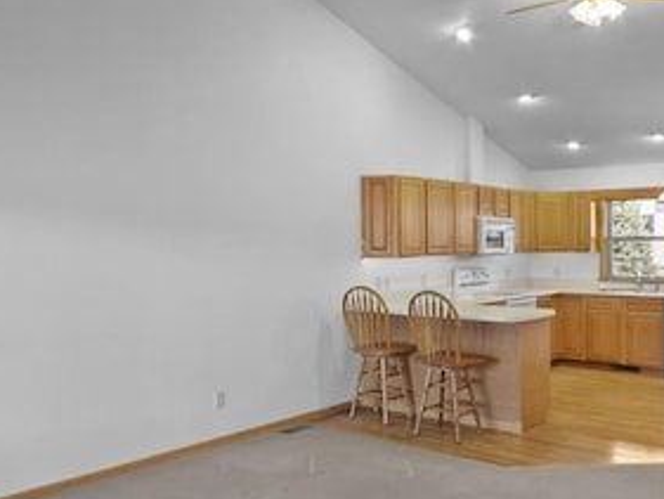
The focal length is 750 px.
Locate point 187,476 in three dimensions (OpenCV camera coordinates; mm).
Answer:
(-846, 1321, 4378)

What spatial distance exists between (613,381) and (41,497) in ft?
17.5

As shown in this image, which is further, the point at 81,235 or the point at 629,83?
the point at 629,83

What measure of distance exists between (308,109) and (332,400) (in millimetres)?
2273

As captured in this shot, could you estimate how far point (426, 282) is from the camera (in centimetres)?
692

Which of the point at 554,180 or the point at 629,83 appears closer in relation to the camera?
the point at 629,83

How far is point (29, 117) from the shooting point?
13.0ft

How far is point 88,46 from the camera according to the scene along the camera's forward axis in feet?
13.9

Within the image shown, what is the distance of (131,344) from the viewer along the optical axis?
4.48 metres

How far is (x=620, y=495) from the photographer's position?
13.3ft

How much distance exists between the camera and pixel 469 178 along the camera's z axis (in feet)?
24.6

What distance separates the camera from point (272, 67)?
5.37m

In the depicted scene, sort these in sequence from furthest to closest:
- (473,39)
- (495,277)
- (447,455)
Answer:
(495,277) → (473,39) → (447,455)

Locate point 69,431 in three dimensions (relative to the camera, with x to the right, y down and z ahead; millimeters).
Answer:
(-1479, 1020, 4187)

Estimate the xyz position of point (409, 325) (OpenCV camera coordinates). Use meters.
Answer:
(0.60, 0.58, 5.82)

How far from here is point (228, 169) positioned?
5054 mm

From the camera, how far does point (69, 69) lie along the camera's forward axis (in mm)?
4158

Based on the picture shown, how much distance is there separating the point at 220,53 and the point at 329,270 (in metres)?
1.87

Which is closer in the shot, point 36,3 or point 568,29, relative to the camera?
point 36,3

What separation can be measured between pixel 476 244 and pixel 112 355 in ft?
13.1

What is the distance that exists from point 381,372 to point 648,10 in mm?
3133

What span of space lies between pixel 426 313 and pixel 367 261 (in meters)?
0.96

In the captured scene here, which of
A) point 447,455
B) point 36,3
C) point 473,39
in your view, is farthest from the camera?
point 473,39
